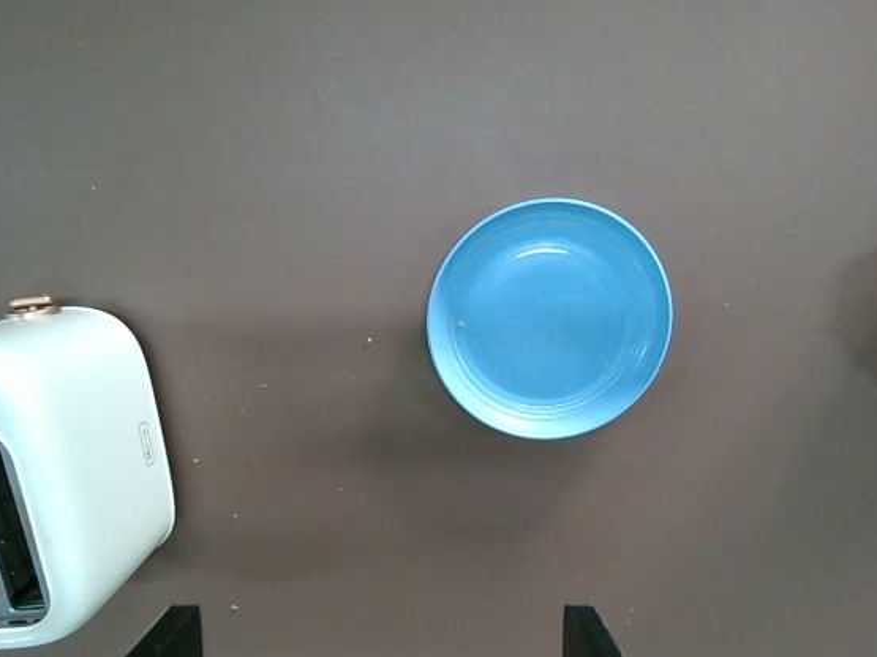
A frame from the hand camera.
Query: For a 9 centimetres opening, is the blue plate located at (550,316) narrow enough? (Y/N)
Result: N
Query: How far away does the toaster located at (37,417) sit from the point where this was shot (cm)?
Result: 39.2
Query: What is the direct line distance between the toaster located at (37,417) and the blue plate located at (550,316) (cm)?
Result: 38.4
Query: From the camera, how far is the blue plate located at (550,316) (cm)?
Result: 51.4
